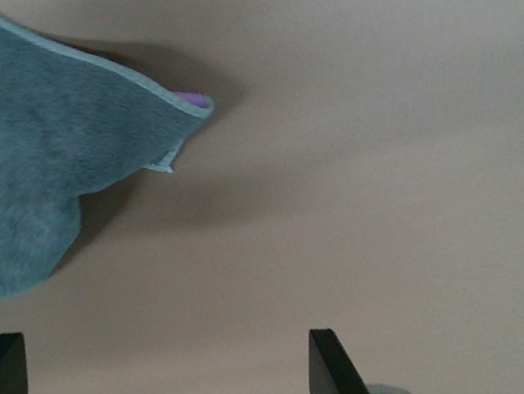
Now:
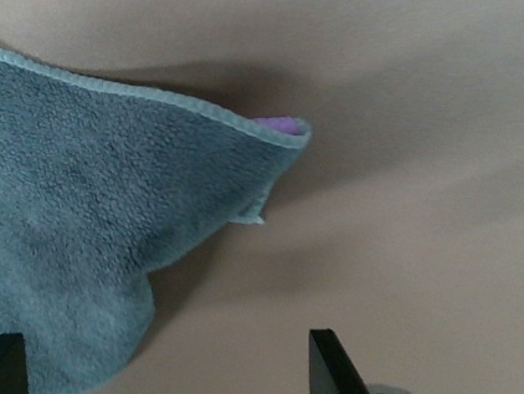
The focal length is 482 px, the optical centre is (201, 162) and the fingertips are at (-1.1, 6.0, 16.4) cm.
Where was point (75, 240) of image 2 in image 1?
[25, 165]
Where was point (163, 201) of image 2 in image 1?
[99, 143]
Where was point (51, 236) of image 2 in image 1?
[5, 161]
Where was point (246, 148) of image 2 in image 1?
[165, 112]
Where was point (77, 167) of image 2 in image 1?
[34, 109]
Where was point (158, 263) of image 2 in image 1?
[89, 189]
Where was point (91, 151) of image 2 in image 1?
[47, 98]
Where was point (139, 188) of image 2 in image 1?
[82, 130]
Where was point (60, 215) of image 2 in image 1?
[15, 145]
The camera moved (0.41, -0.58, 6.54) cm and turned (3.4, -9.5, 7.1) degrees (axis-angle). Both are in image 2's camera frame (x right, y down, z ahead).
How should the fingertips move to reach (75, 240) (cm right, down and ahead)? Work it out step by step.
Same point in image 1: (25, 165)
Lens distortion: small
With the camera's turn undone = (25, 165) rotated by (-3.4, 9.5, -7.1) degrees = (114, 209)
Parallax in x = 114 - 75 = 39 px
Pixels from centre = 114 - 201 = -87 px
Depth = (focal length * move right - pixels from centre * move ahead) / parallax = (482 * 0.41 - (-87) * 6.54) / 39 = (197.62 - (-568.98)) / 39 = 766.6 / 39 = 19.7 cm
Right of the camera = (x - centre x) * depth / focal length = (75 - 201) * 19.7 / 482 = -5.1 cm
Down from the camera = (y - centre y) * depth / focal length = (240 - 162) * 19.7 / 482 = 3.2 cm
From the fingertips = (right, down, depth) - fingertips = (-5.1, 3.2, 19.7) - (-1.1, 6.0, 16.4) = (-4.0, -2.8, 3.3) cm
Is that point where the fingertips would close? no
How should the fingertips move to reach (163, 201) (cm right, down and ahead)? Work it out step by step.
Same point in image 1: (99, 143)
Lens distortion: small
With the camera's turn undone = (99, 143) rotated by (-3.4, 9.5, -7.1) degrees = (180, 179)
Parallax in y = 179 - 201 = -22 px
Pixels from centre = 179 - 162 = 17 px
Depth = (focal length * move down - pixels from centre * move ahead) / parallax = (482 * (-0.58) - 17 * 6.54) / (-22) = (-279.56 - 111.18) / (-22) = -390.74 / (-22) = 17.8 cm
Right of the camera = (x - centre x) * depth / focal length = (163 - 201) * 17.8 / 482 = -1.4 cm
Down from the camera = (y - centre y) * depth / focal length = (201 - 162) * 17.8 / 482 = 1.4 cm
From the fingertips = (right, down, depth) - fingertips = (-1.4, 1.4, 17.8) - (-1.1, 6.0, 16.4) = (-0.3, -4.6, 1.4) cm
Is that point where the fingertips would close? no
